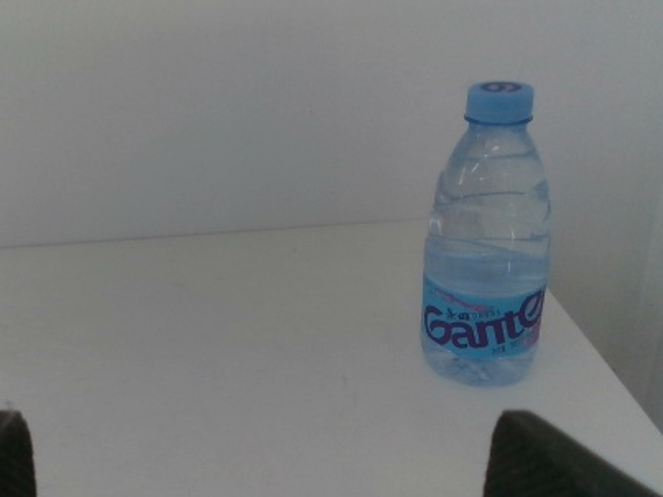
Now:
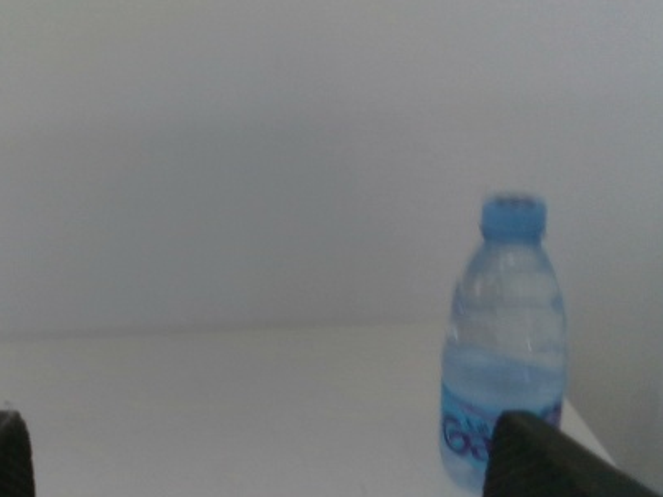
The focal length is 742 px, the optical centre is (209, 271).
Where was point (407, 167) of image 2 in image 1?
[390, 59]
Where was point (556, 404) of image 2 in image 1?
[538, 291]
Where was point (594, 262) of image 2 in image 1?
[580, 154]
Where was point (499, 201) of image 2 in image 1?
[484, 86]
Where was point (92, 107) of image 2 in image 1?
[60, 3]
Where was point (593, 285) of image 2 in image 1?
[578, 178]
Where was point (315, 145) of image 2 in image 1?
[295, 38]
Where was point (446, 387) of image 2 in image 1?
[428, 279]
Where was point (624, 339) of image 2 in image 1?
[607, 232]
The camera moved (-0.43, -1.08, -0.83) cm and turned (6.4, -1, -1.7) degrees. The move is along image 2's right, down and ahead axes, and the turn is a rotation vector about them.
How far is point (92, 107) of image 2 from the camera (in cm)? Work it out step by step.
Match in image 1: (60, 3)
Lens distortion: small
With the camera's turn undone = (60, 3) rotated by (-6.4, 1, 1.7) degrees = (85, 90)
Parallax in y = 90 - 107 = -17 px
Pixels from centre = 90 - 271 = -181 px
Depth = (focal length * move down - pixels from centre * move ahead) / parallax = (742 * (-1.08) - (-181) * (-0.83)) / (-17) = (-801.36 - 150.23) / (-17) = -951.59 / (-17) = 56.0 cm
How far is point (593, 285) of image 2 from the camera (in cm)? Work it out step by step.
Match in image 1: (578, 178)
Lens distortion: small
With the camera's turn undone = (578, 178) rotated by (-6.4, 1, 1.7) degrees = (593, 272)
Parallax in y = 272 - 285 = -13 px
Pixels from centre = 272 - 271 = 1 px
Depth = (focal length * move down - pixels from centre * move ahead) / parallax = (742 * (-1.08) - 1 * (-0.83)) / (-13) = (-801.36 - (-0.83)) / (-13) = -800.53 / (-13) = 61.6 cm
